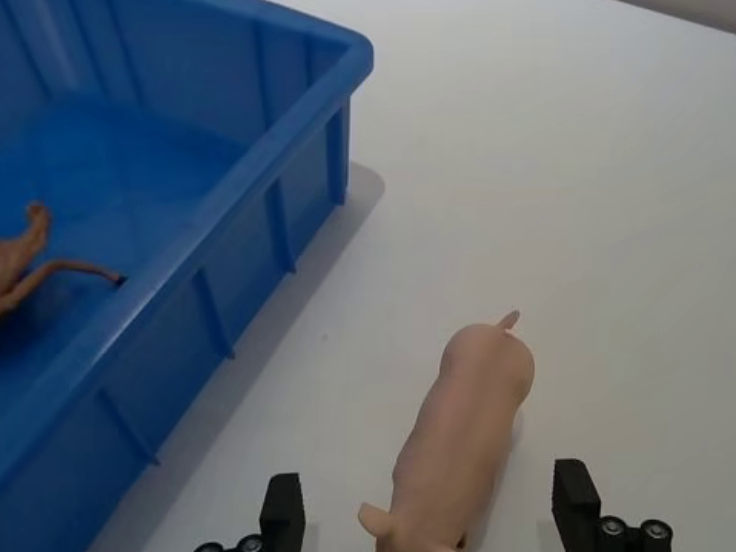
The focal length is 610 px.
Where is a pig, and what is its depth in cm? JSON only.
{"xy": [452, 458], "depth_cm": 16.4}
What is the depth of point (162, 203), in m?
0.271
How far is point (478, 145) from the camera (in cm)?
31.9
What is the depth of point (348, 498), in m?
0.203
